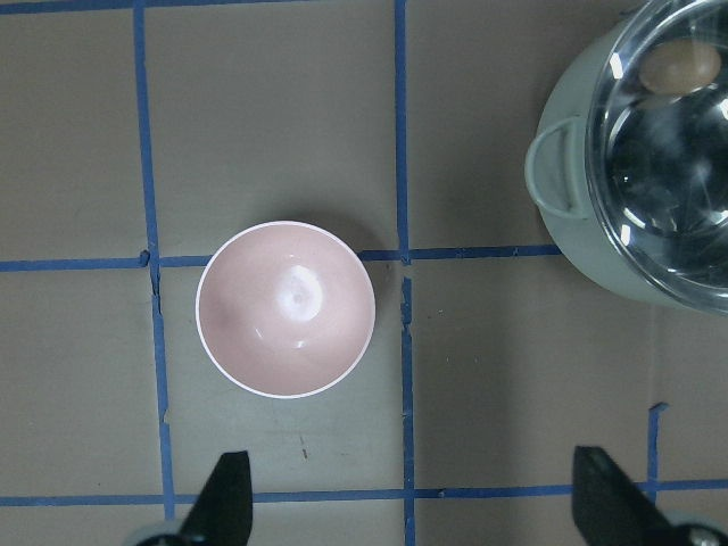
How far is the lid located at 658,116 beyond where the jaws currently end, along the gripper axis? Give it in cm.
about 30.0 cm
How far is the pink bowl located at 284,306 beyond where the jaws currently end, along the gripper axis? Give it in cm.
about 33.9 cm
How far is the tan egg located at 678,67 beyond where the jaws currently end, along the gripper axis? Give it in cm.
about 27.1 cm
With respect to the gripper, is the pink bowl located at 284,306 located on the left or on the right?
left
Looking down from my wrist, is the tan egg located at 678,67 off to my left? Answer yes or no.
no
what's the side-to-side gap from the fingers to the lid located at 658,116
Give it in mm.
233 mm right
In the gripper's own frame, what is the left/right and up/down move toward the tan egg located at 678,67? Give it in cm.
23.2 cm right, 19.3 cm up
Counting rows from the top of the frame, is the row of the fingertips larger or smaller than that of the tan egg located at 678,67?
larger
